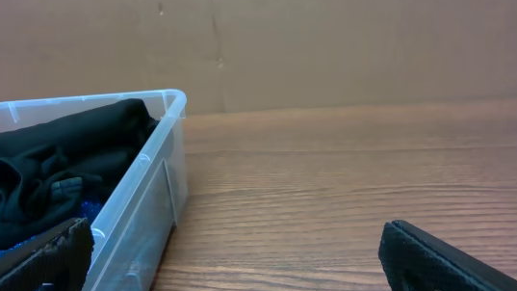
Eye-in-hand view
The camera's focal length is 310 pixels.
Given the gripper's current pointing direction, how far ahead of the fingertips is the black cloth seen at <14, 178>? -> 101 mm ahead.
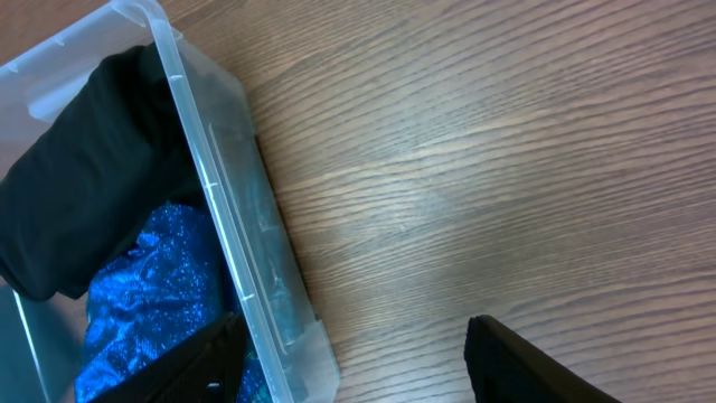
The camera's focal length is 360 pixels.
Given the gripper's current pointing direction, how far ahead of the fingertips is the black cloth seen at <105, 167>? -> 172 mm ahead.
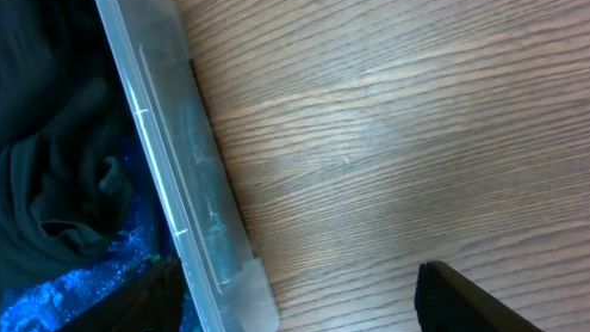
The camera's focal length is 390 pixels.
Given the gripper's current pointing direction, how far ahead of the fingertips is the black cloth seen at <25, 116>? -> 171 mm ahead.
